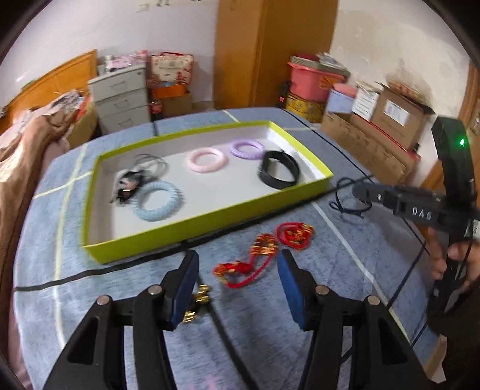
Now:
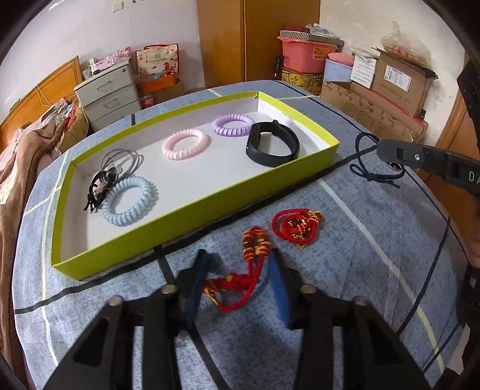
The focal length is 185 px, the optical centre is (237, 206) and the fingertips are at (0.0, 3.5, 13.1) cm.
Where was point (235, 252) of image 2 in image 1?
[247, 250]
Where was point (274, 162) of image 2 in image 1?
[279, 185]
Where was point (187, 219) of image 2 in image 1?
[210, 222]
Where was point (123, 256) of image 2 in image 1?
[151, 246]
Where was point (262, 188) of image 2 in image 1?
[269, 205]
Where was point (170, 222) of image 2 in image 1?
[196, 223]
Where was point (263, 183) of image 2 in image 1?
[270, 201]
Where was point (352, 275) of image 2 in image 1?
[334, 275]
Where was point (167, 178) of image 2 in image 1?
[192, 187]
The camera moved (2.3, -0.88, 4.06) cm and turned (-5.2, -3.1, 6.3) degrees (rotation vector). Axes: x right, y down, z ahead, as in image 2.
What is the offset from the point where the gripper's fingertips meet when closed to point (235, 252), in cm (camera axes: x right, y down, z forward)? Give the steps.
Same point in image 1: (247, 250)
Lens distortion: small
Without the rotation = (247, 250) rotated by (5.2, 3.1, -6.3) degrees = (261, 231)
Parallax in x = 261 − 235 = 26 px
Pixels from centre = 261 − 237 = 24 px
Depth = (focal length × move right − pixels from centre × move ahead) / parallax = (185 × 2.3 − 24 × 4.06) / 26 = (425.5 − 97.44) / 26 = 328.06 / 26 = 12.6 cm
Right of the camera = (x − centre x) × depth / focal length = (235 − 237) × 12.6 / 185 = -0.1 cm
Down from the camera = (y − centre y) × depth / focal length = (252 − 206) × 12.6 / 185 = 3.1 cm
From the fingertips = (right, down, depth) − fingertips = (-0.1, 3.1, 12.6) − (0.0, 3.5, 13.1) = (-0.1, -0.4, -0.5) cm
Between the fingers? yes
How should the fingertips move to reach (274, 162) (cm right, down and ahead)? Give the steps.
Same point in image 1: (279, 185)
Lens distortion: small
Without the rotation = (279, 185) rotated by (5.2, 3.1, -6.3) degrees = (287, 162)
Parallax in x = 287 − 274 = 13 px
Pixels from centre = 287 − 237 = 50 px
Depth = (focal length × move right − pixels from centre × move ahead) / parallax = (185 × 2.3 − 50 × 4.06) / 13 = (425.5 − 203) / 13 = 222.5 / 13 = 17.1 cm
Right of the camera ≈ 3.5 cm
Down from the camera ≈ -4.2 cm
From the fingertips = (right, down, depth) − fingertips = (3.5, -4.2, 17.1) − (0.0, 3.5, 13.1) = (3.5, -7.7, 4.0) cm
Between the fingers? no
